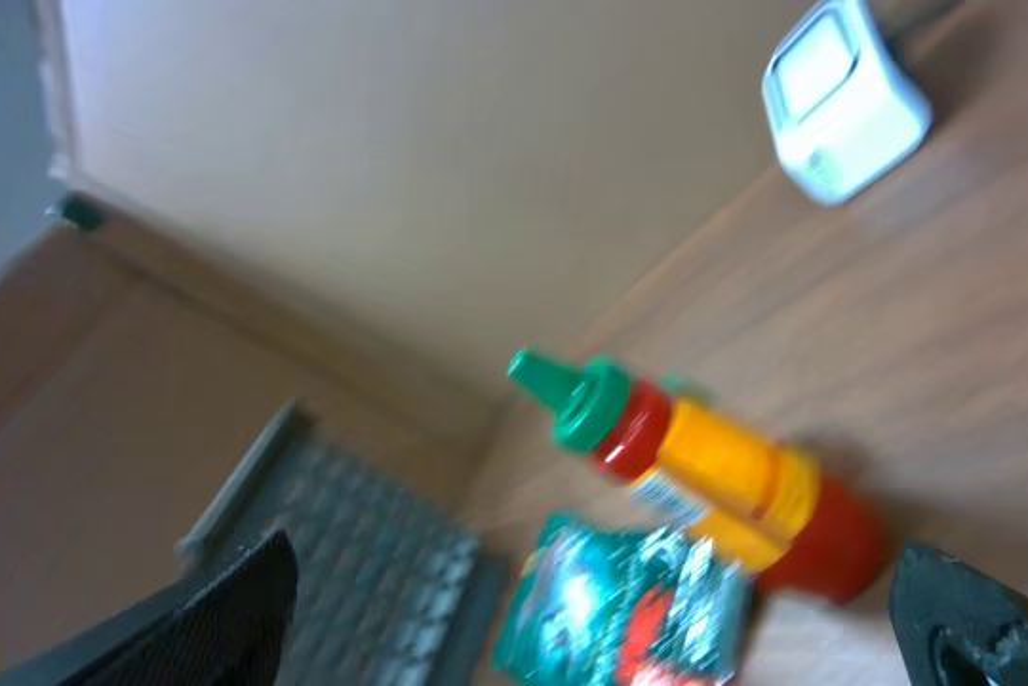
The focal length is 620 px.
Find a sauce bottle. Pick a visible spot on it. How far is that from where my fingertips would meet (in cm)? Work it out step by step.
Where the fingertips would meet: pixel (592, 567), depth ≈ 9.5 cm
Sauce bottle: pixel (737, 486), depth ≈ 24.6 cm
Ahead = object depth − fingertip depth = 24.6 − 9.5 = 15.1 cm
Right of the fingertips ≈ 5.7 cm
Down from the fingertips ≈ 2.3 cm
Total distance = √(ahead² + right² + down²) = √(15.1² + 5.7² + 2.3²) = 16.3 cm
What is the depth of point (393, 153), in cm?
76.7
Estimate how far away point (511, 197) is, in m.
0.767
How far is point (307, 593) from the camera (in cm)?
54.9
